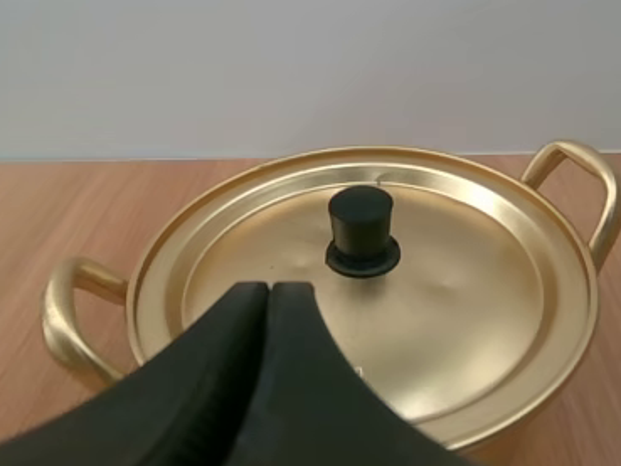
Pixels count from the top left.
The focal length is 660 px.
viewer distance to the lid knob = 9 in.
